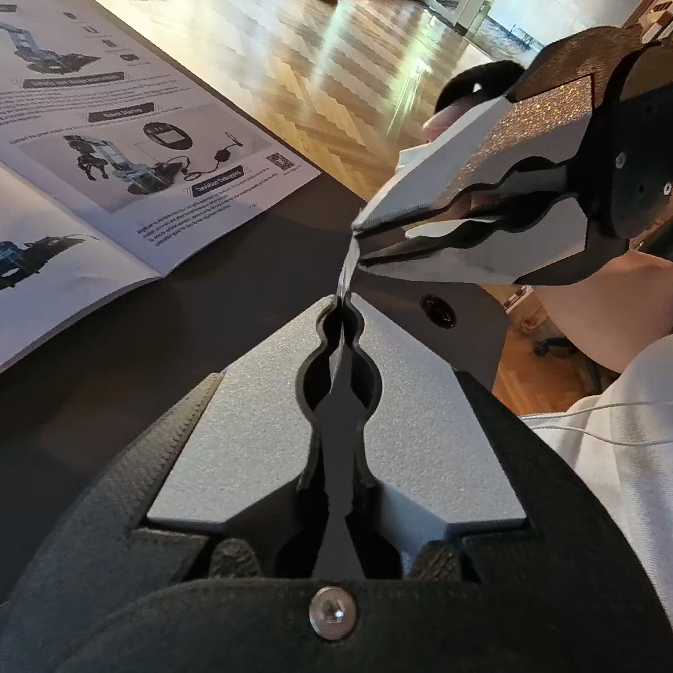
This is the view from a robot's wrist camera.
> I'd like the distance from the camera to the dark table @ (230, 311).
0.241m
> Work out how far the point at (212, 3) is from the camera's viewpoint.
3.448m
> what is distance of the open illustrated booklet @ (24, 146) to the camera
0.246m
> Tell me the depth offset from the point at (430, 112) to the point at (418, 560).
-4.240m
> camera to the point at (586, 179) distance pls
0.162m
